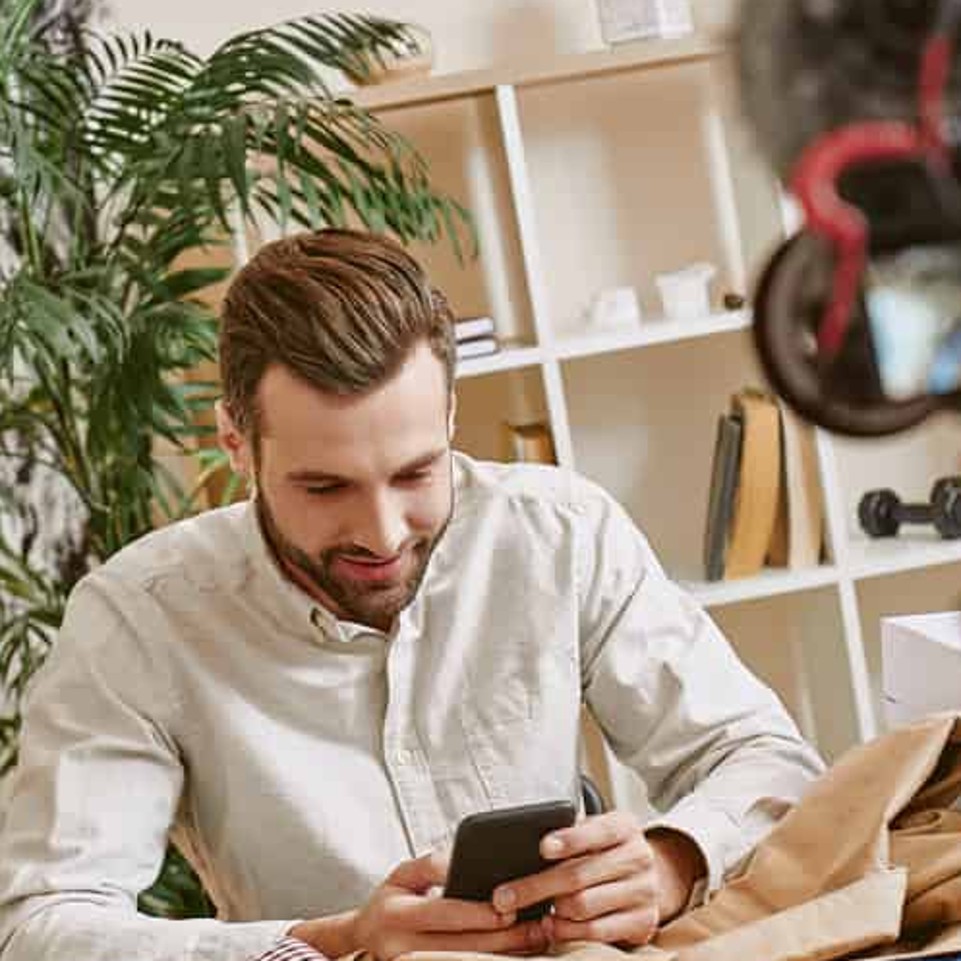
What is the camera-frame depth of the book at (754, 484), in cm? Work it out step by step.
Edge pixels: (761, 391), (746, 578)
True size across the view ≈ 30.0 cm
Size in pixels = √((761 - 746)² + (578 - 391)²) = 188 px
Focal length ≈ 2070 px
Depth = focal length × true size / size in pixels = 2070 × 30.0 / 188 = 330.3 cm
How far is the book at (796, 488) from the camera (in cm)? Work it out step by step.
Edge pixels: (798, 422), (792, 569)
True size across the view ≈ 23.8 cm
Size in pixels = √((798 - 792)² + (569 - 422)²) = 147 px
Depth = focal length × true size / size in pixels = 2070 × 23.8 / 147 = 335.1 cm
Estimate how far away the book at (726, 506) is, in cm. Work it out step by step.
Edge pixels: (732, 410), (713, 582)
True size across the view ≈ 27.8 cm
Size in pixels = √((732 - 713)² + (582 - 410)²) = 173 px
Depth = focal length × true size / size in pixels = 2070 × 27.8 / 173 = 332.6 cm
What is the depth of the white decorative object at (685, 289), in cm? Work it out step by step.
Edge pixels: (655, 285), (712, 285)
True size across the view ≈ 9.3 cm
Size in pixels = 712 - 655 = 57 px
Depth = focal length × true size / size in pixels = 2070 × 9.3 / 57 = 337.7 cm
